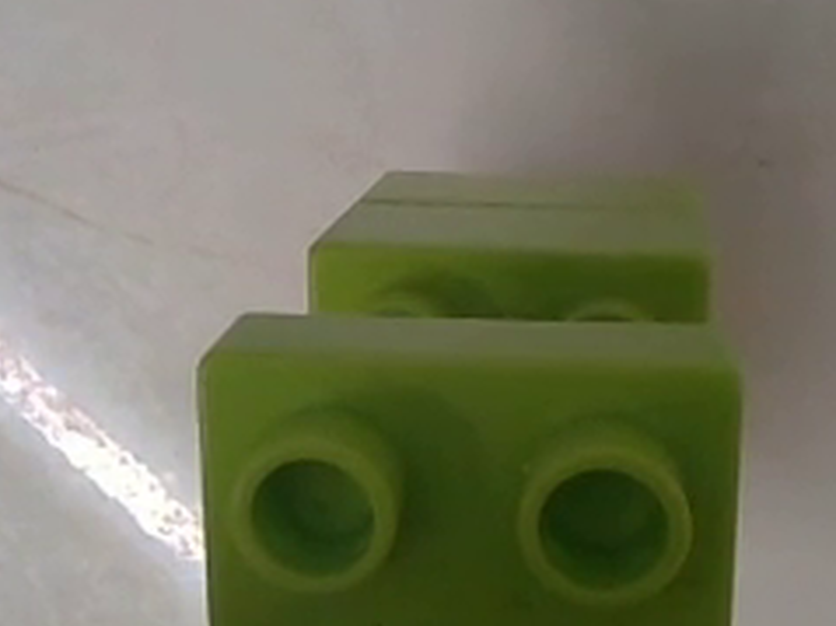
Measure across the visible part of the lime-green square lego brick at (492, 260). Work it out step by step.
Actual span ≈ 3.2 cm
Edges: (312, 259), (711, 263)
Span in the image = √((711 − 312)² + (263 − 259)²) = 399 px
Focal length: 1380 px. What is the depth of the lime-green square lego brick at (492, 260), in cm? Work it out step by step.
Distance = focal length × actual span ÷ span in the image = 1380 × 3.2 ÷ 399 = 11.1 cm
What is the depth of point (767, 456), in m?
0.186
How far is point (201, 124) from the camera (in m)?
0.185
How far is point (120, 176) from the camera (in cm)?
18.8
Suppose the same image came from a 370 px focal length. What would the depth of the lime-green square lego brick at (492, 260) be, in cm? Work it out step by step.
Distance = focal length × actual span ÷ span in the image = 370 × 3.2 ÷ 399 = 3.0 cm
